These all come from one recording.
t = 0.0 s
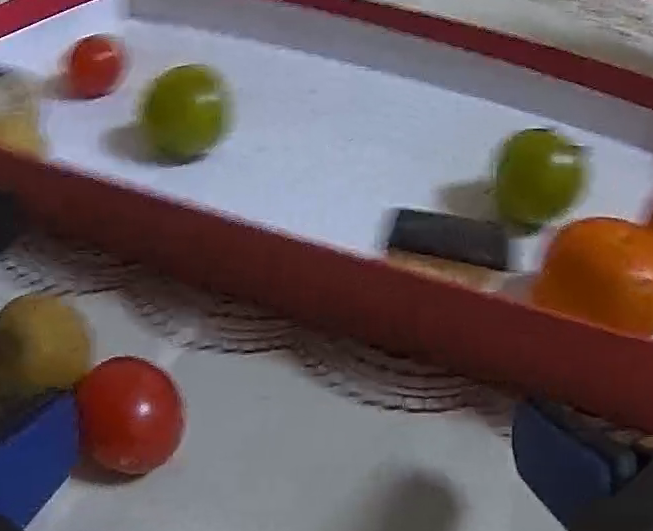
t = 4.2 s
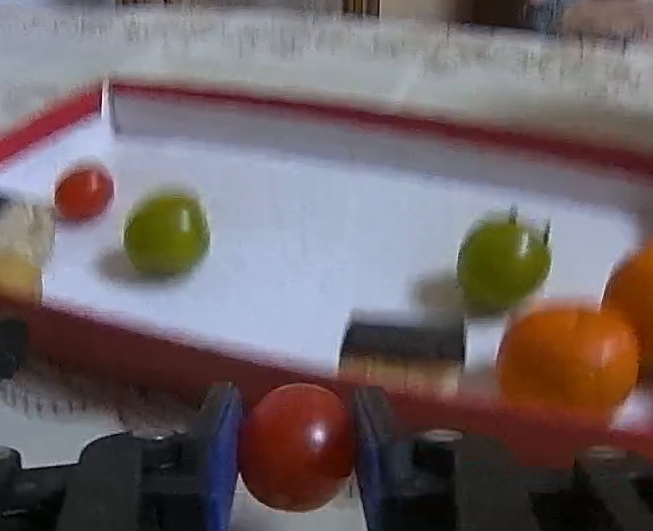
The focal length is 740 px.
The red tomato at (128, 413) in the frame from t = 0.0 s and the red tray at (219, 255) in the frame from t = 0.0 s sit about 0.060 m from each other.
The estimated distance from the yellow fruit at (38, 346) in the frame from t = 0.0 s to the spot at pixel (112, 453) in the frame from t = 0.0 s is 0.030 m.
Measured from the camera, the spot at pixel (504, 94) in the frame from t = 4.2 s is 0.492 m away.
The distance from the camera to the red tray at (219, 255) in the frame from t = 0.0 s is 0.201 m.
